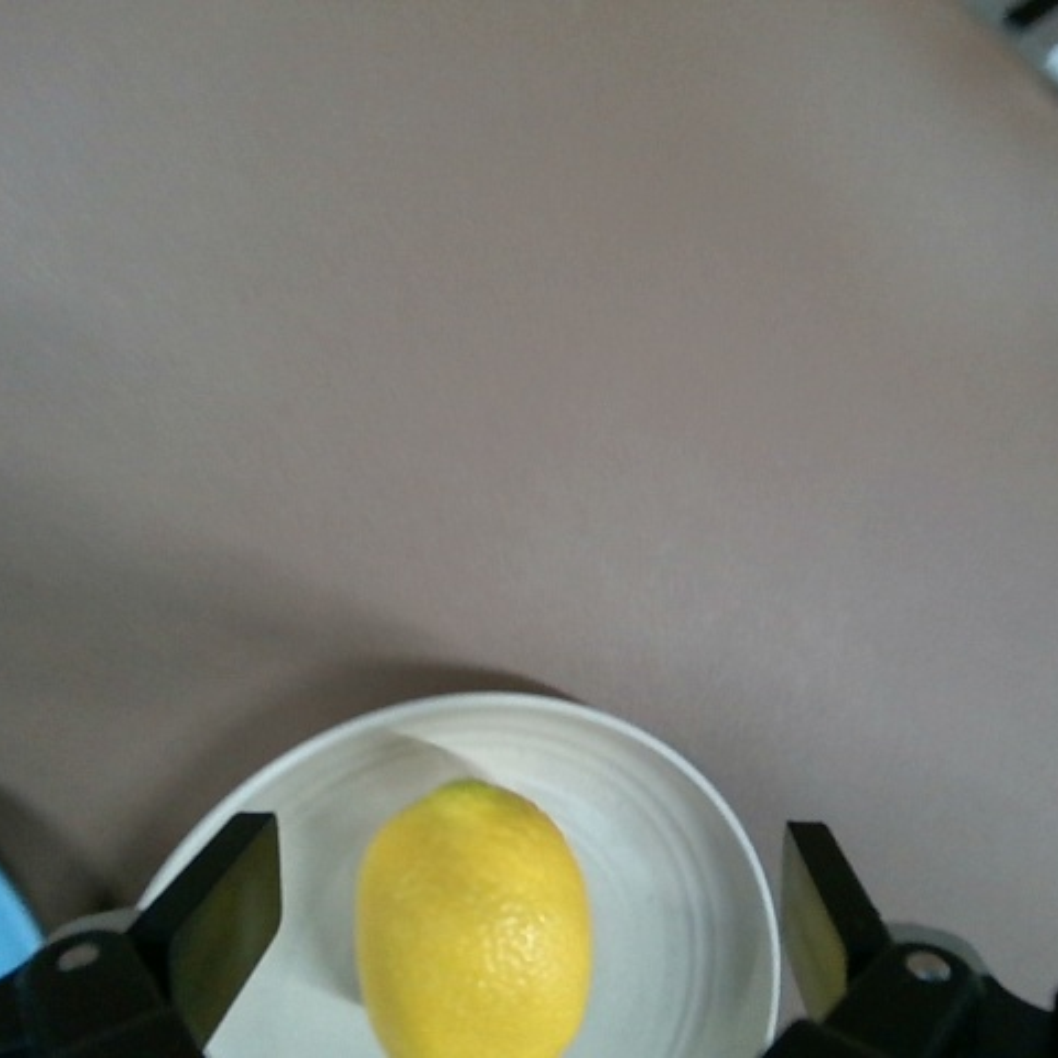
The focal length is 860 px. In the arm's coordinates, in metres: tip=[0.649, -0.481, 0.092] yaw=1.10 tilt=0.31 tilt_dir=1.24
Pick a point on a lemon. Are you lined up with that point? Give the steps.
Lemon: pixel (477, 918)
Going straight down, the gripper lands at: (482, 778)
Error right in the image ≈ -0.007 m
Error up in the image ≈ -0.025 m
Image right, in the arm's axes = (cos(yaw), sin(yaw)) = (cos(1.10), sin(1.10)) = (0.454, 0.891)
Image up, in the arm's axes = (-sin(yaw), cos(yaw)) = (-0.891, 0.454)
Move = error right * image right + error up * image up = -0.007 * (0.454, 0.891) + (-0.025) * (-0.891, 0.454) = (0.019, -0.018) m
New position = tip + move = (0.649, -0.481) + (0.019, -0.018) = (0.668, -0.499) m
Length of the move = sqrt(0.019^2 + (-0.018)^2) = 0.026 m
Lined up (within 0.02 m)? 0.026 >= 0.02, so no
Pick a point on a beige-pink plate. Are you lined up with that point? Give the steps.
Beige-pink plate: pixel (691, 862)
Going straight down, the gripper lands at: (482, 778)
Error right in the image ≈ 0.069 m
Error up in the image ≈ -0.045 m
Image right, in the arm's axes = (cos(yaw), sin(yaw)) = (cos(1.10), sin(1.10)) = (0.454, 0.891)
Image up, in the arm's axes = (-sin(yaw), cos(yaw)) = (-0.891, 0.454)
Move = error right * image right + error up * image up = 0.069 * (0.454, 0.891) + (-0.045) * (-0.891, 0.454) = (0.071, 0.041) m
New position = tip + move = (0.649, -0.481) + (0.071, 0.041) = (0.720, -0.440) m
Length of the move = sqrt(0.071^2 + 0.041^2) = 0.082 m
Lined up (within 0.02 m)? 0.082 >= 0.02, so no
